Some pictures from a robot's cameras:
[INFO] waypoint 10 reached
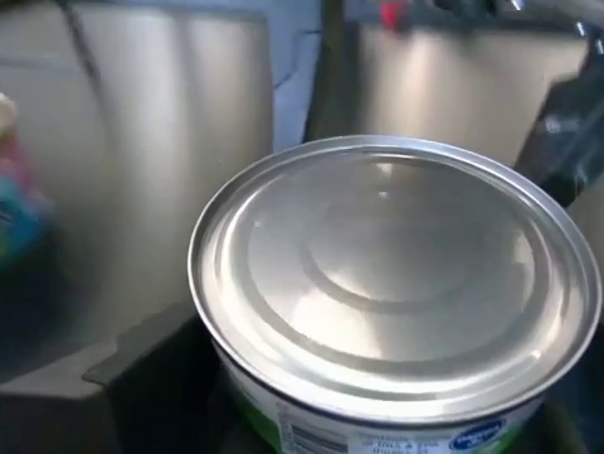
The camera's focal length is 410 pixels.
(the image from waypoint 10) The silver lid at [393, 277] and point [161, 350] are 4 cm apart.
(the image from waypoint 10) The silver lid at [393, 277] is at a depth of 8 cm.
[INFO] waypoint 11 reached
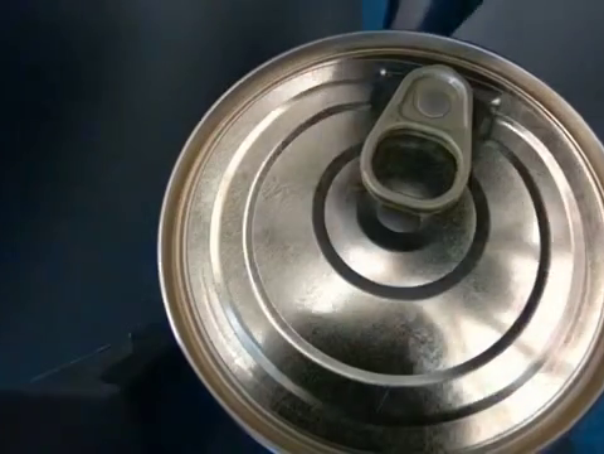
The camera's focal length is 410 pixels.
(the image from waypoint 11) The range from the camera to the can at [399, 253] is 8 cm.
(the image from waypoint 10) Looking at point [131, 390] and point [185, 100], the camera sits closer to point [131, 390].
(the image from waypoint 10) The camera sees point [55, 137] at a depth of 24 cm.
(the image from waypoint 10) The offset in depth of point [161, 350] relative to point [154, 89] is -22 cm.
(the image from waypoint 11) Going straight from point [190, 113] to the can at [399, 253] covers 11 cm.
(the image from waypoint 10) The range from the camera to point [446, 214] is 9 cm.
